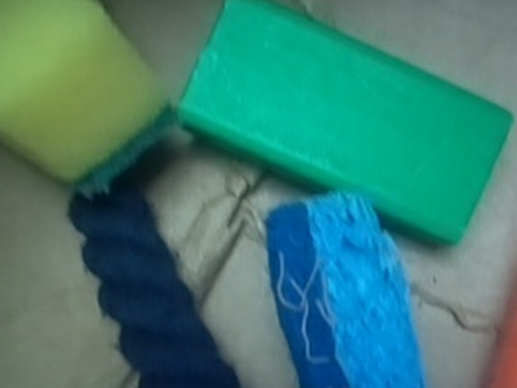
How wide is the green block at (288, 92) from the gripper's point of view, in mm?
30
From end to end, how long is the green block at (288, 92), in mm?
63
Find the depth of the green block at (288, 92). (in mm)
124
